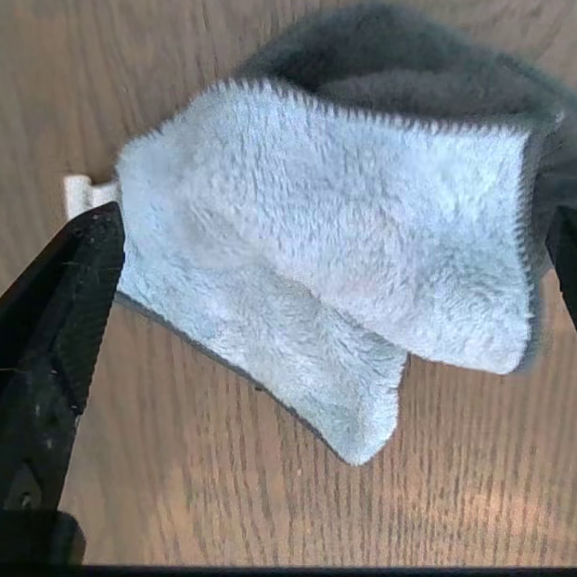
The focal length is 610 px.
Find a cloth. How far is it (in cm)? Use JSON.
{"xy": [333, 255], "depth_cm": 15.9}
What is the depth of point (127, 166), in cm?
20.5
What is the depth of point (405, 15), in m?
0.19
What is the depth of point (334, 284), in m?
0.16
